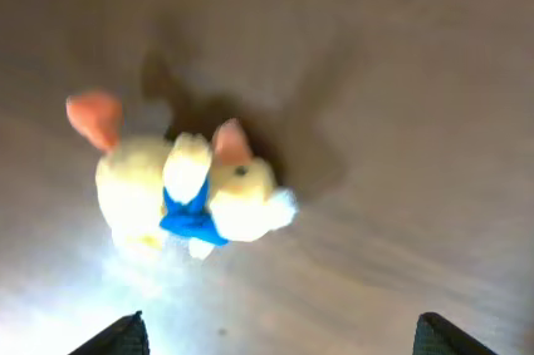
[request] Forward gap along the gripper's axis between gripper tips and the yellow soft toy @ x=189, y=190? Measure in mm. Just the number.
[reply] 125
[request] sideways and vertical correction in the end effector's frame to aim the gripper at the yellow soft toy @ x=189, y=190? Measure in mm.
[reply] 50 to the left, 22 down
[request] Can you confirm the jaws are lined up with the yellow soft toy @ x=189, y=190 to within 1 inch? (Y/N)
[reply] N.
